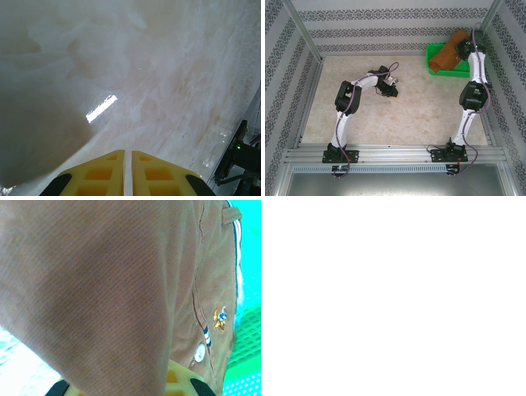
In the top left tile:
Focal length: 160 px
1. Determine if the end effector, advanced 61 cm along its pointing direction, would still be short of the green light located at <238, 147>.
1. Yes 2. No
2. No
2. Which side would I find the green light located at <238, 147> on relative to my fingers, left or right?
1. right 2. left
1. right
